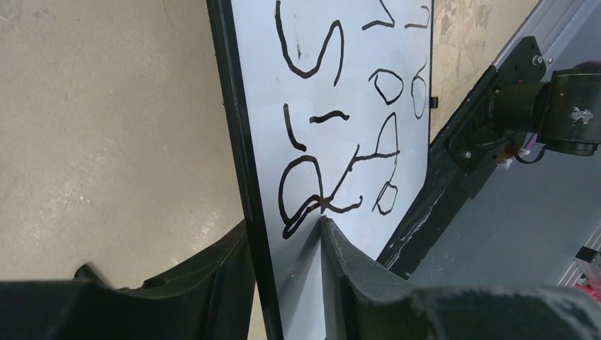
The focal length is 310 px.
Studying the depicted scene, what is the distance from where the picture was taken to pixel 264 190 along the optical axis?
0.378ft

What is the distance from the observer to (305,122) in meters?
0.135

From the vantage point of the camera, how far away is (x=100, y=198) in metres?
0.248

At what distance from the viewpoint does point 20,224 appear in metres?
0.230

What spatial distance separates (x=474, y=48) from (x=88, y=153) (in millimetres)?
439

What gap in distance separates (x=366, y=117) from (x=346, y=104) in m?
0.028

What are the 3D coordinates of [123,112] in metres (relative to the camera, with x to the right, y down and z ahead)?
(-0.145, -0.048, 0.241)

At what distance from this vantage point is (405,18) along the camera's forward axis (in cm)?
21.7

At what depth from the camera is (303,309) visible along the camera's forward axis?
0.478 feet

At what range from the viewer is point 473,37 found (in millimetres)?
379

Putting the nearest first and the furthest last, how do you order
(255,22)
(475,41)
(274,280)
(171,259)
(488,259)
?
(255,22) → (274,280) → (171,259) → (475,41) → (488,259)

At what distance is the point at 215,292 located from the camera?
2.99 inches

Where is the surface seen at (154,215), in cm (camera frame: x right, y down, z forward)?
(-13.5, 3.8, 27.0)

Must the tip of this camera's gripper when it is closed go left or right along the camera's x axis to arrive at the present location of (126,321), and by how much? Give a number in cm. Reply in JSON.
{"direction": "left", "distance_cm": 1.8}

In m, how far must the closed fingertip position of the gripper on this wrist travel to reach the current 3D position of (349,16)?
0.108

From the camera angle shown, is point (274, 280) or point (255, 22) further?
point (274, 280)

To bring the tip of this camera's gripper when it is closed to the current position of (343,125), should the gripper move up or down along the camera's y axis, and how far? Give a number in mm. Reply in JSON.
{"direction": "up", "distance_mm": 50}

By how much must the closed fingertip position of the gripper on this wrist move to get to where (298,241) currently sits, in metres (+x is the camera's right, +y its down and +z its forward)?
(0.005, 0.007, -0.011)

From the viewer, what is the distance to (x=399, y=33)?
0.692 ft

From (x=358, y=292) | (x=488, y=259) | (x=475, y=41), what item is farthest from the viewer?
(x=488, y=259)

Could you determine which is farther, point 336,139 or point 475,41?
point 475,41

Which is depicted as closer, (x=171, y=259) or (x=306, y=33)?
(x=306, y=33)

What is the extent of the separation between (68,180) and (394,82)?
0.260 metres

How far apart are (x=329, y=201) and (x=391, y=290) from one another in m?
0.097

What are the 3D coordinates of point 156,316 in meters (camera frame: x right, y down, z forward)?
(-0.023, 0.022, 0.047)

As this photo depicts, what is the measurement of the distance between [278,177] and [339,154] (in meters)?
0.054

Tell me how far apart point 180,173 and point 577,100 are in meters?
0.392
